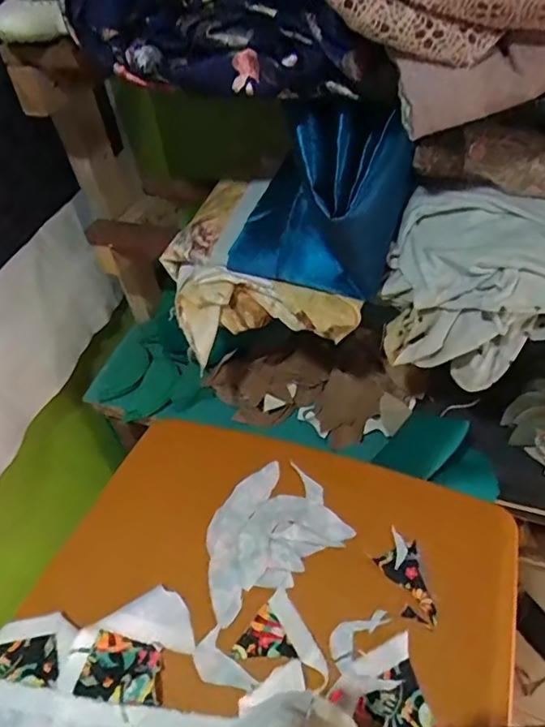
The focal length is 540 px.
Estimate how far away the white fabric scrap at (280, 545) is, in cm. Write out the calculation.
Endpoints: (217, 625), (349, 525)
True size: about 18.5 cm
Apparent size = sqrt((349 - 217)^2 + (625 - 525)^2) = 166 px
Depth = focal length * true size / apparent size = 540 * 18.5 / 166 = 60.2 cm
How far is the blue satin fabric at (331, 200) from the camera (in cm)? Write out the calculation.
Endpoints: (363, 102), (299, 286)
True size: about 20.7 cm
Apparent size = sqrt((363 - 299)^2 + (286 - 102)^2) = 195 px
Depth = focal length * true size / apparent size = 540 * 20.7 / 195 = 57.3 cm
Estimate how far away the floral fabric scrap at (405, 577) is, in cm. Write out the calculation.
Endpoints: (391, 531), (436, 619)
True size: about 10.1 cm
Apparent size = sqrt((436 - 391)^2 + (619 - 531)^2) = 99 px
Depth = focal length * true size / apparent size = 540 * 10.1 / 99 = 55.1 cm
